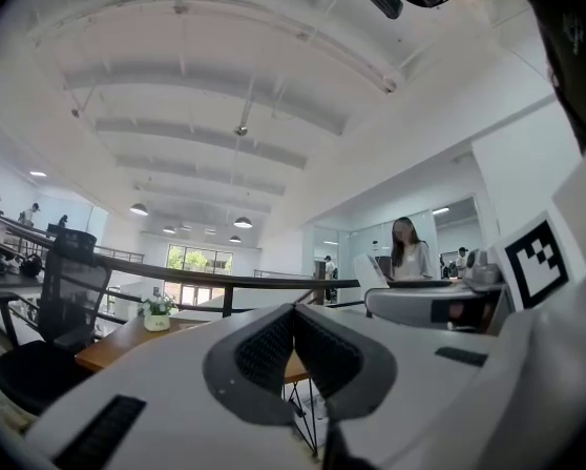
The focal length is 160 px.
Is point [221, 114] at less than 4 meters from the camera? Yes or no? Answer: Yes
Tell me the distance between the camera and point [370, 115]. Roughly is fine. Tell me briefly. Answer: 2.0 meters or so.
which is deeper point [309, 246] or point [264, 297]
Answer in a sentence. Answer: Point [309, 246] is the more distant one.
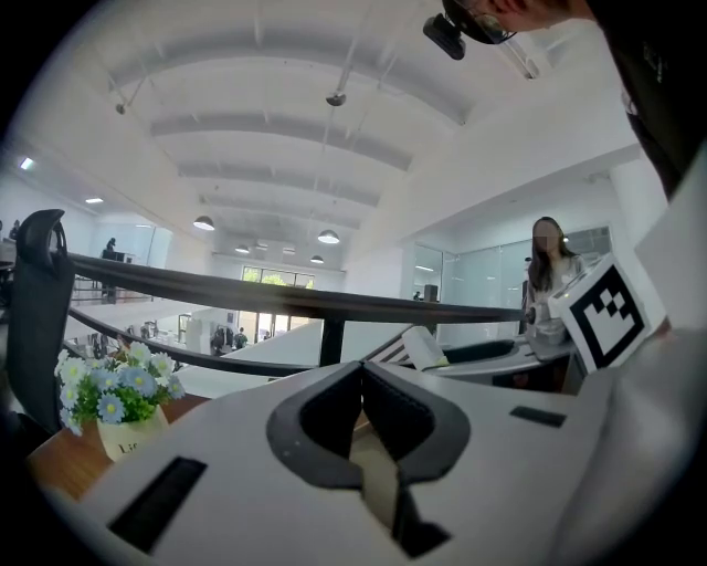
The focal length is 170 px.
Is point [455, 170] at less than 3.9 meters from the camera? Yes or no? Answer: Yes
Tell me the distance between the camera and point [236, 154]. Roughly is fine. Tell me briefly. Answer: 2.7 meters or so.
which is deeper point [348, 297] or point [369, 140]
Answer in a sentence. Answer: Point [369, 140] is the more distant one.
